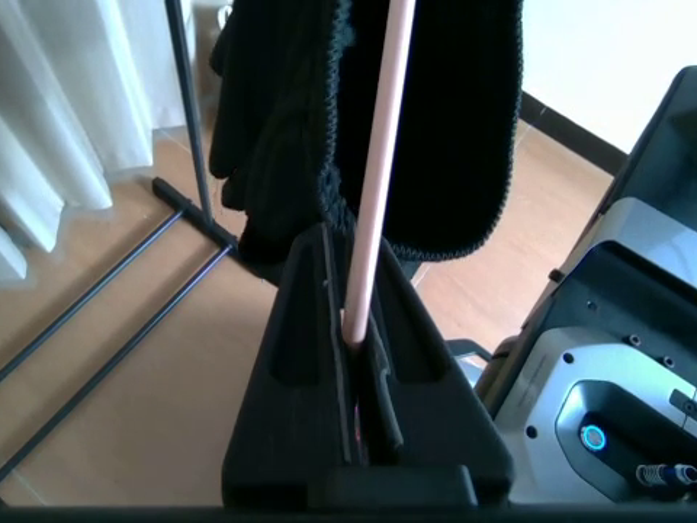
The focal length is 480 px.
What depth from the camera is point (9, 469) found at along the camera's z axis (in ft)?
2.849

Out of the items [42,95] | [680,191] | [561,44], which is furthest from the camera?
[561,44]

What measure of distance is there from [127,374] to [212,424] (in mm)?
222

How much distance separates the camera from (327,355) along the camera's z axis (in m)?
0.089

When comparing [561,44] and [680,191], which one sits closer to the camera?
[680,191]

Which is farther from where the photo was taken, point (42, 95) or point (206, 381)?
point (206, 381)

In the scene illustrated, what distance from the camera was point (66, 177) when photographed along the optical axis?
3.128ft

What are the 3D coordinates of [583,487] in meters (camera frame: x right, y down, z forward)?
(0.147, 0.142, 0.310)

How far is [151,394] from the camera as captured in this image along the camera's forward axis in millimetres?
987

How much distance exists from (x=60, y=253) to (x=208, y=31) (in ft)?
2.140

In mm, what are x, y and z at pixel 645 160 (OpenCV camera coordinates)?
(251, -86, 425)

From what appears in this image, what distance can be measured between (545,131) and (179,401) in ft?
4.318

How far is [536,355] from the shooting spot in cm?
36.0

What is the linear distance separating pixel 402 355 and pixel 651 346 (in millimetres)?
364

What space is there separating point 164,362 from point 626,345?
914 mm

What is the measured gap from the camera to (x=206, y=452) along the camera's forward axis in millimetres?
954

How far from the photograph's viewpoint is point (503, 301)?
123.9 cm

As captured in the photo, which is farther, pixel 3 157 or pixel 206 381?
pixel 206 381

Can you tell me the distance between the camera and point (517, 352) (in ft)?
1.249

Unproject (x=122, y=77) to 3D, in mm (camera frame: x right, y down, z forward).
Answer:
(-461, -376, 925)

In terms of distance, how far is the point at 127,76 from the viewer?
935 mm

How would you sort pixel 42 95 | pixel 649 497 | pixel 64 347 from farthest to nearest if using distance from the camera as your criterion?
pixel 64 347 > pixel 42 95 > pixel 649 497

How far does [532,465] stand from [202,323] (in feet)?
2.920
